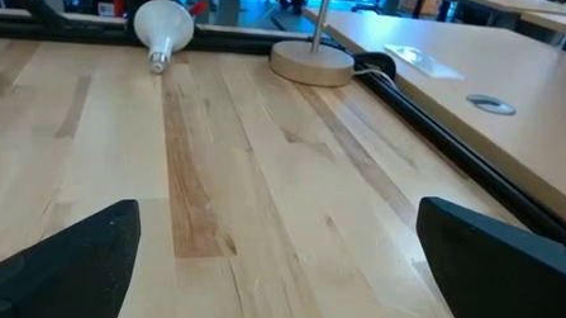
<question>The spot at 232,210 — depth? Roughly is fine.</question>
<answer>~0.36 metres</answer>
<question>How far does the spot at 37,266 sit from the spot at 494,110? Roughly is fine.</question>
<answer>~0.72 metres</answer>
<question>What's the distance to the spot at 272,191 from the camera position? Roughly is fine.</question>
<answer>~0.39 metres</answer>
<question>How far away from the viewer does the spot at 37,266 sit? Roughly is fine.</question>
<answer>~0.06 metres</answer>
